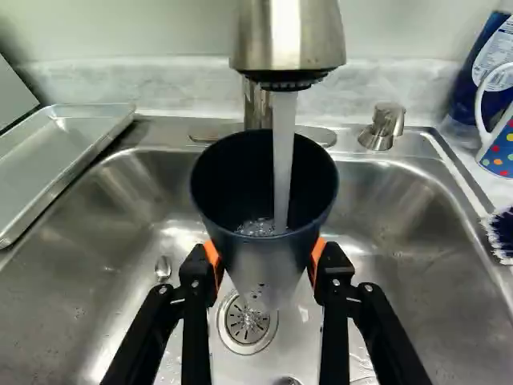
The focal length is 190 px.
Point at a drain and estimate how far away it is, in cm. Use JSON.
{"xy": [246, 329], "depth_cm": 35.0}
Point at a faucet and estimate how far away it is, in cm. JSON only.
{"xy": [378, 135], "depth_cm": 30.4}
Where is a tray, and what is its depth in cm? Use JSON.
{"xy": [50, 147], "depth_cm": 35.3}
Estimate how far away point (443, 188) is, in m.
0.256
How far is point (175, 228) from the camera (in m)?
0.450
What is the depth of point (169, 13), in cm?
30.3
